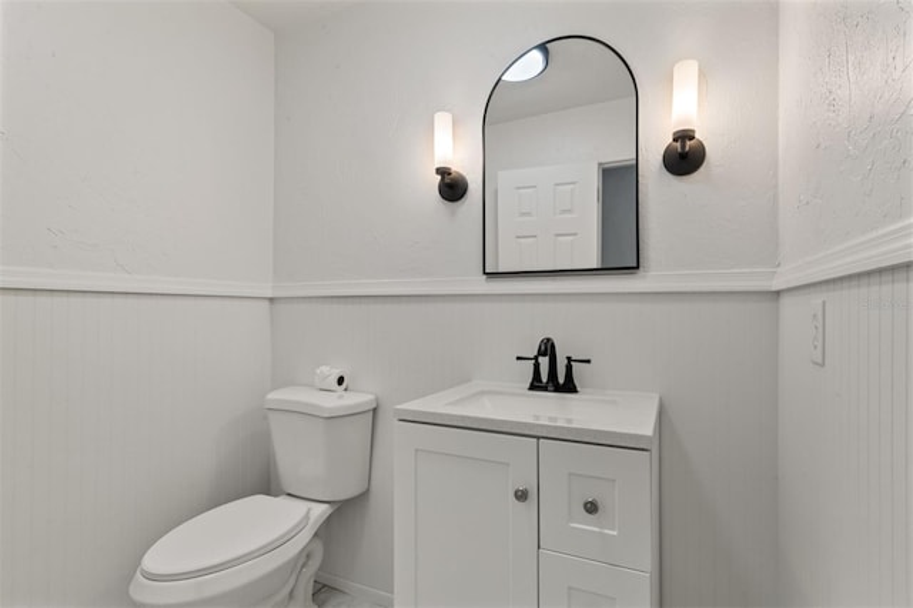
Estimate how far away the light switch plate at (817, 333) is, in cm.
86.3
